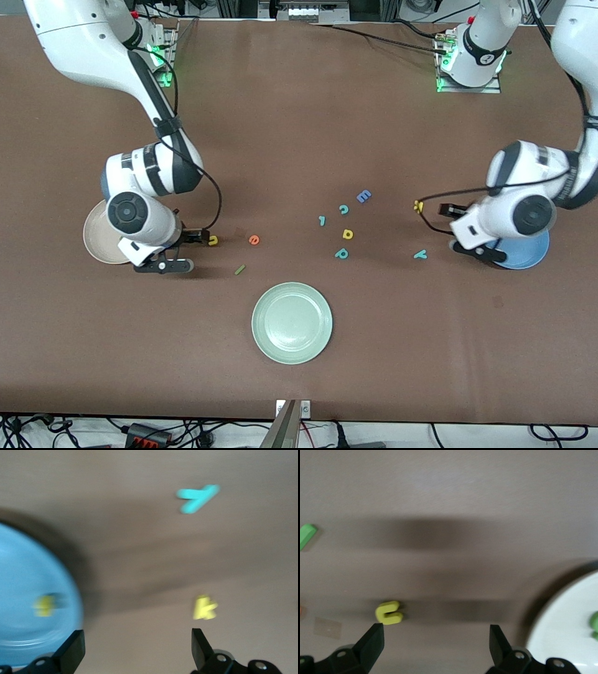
Forward distance along the gripper's pointing direction, fingertips to the beige plate at (561,632) in mm?
35 mm
Give the horizontal offset in the image from the fingertips to the beige plate at (561,632). (in mm)
137 mm right
In the image seen by the wrist camera, must the arm shift upward or downward to aim at the beige plate at (561,632)?
down
